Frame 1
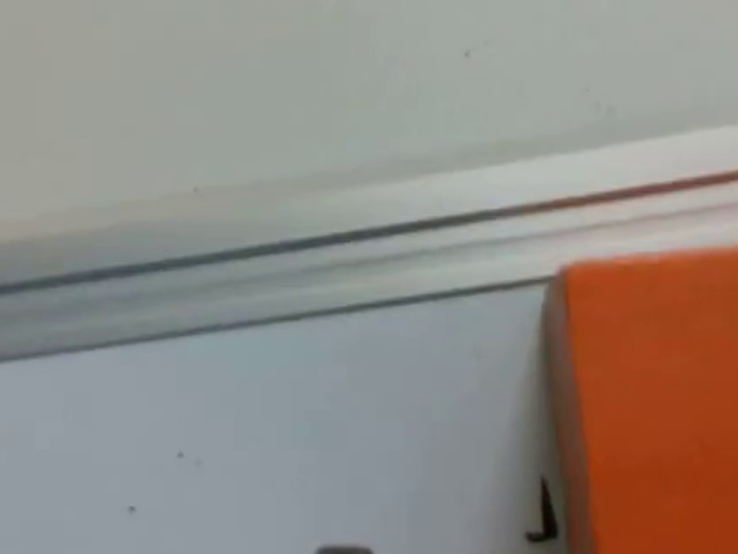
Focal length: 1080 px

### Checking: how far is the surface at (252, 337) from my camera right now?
It's 161 millimeters away.

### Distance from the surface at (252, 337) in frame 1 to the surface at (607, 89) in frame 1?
About 64 millimeters.

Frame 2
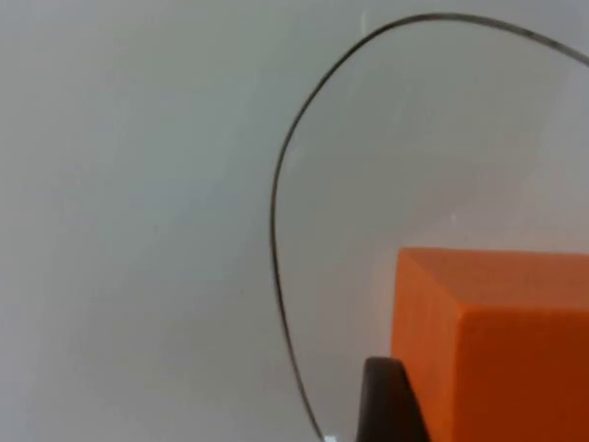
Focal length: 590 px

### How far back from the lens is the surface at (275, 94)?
It's about 134 millimeters away.

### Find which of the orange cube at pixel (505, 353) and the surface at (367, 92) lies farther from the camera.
The surface at (367, 92), by depth.

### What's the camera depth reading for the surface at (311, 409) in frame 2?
It's roughly 137 millimeters from the lens.

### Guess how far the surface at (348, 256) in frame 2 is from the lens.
Looks like 135 millimeters.

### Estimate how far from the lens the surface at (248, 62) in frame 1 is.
167 millimeters from the camera.

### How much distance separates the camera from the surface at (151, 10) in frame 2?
Roughly 134 millimeters from the viewpoint.

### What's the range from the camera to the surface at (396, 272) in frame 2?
That's 133 millimeters.

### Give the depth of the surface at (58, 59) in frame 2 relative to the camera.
It's about 135 millimeters away.

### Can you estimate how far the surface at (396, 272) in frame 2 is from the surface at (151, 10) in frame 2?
Roughly 79 millimeters in a straight line.

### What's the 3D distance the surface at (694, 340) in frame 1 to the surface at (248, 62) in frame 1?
I'd say 87 millimeters.

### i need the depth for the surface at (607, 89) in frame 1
Around 161 millimeters.

